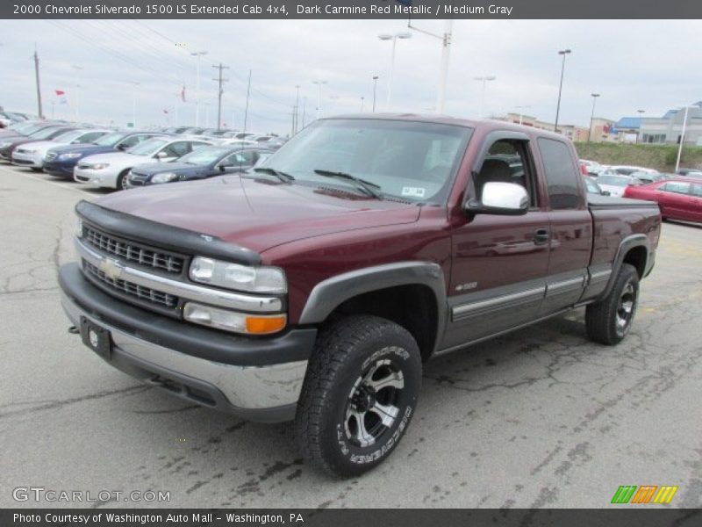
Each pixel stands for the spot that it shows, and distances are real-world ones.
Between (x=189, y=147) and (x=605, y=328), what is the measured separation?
13.5 m

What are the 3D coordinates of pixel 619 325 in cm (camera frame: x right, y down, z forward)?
(257, 59, 559)

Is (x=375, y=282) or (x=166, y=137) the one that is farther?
(x=166, y=137)

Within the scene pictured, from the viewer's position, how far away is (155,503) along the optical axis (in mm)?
2688

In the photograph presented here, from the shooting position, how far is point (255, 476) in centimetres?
297

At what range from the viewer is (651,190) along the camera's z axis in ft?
64.2

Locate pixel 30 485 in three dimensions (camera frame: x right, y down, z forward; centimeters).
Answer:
(-150, 104, 275)

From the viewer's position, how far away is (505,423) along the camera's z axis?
12.3 ft

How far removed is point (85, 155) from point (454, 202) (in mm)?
15869

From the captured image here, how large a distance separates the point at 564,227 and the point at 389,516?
102 inches

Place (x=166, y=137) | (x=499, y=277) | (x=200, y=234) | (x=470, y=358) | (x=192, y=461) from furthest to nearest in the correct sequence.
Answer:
(x=166, y=137) → (x=470, y=358) → (x=499, y=277) → (x=192, y=461) → (x=200, y=234)

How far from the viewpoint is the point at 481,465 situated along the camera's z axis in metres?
3.21

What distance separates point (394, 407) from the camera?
125 inches

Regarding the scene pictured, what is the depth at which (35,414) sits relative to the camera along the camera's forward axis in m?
3.40

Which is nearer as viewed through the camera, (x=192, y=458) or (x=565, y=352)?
(x=192, y=458)

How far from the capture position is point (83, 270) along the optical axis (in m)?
3.33

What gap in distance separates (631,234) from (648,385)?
149 cm

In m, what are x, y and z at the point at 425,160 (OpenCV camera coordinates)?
(0.46, -0.65, 3.67)

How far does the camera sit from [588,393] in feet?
14.3

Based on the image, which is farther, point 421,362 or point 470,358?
point 470,358

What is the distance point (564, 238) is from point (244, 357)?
285 cm

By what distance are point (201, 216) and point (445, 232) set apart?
1336mm

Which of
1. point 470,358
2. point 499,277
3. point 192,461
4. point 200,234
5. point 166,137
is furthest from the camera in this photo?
point 166,137
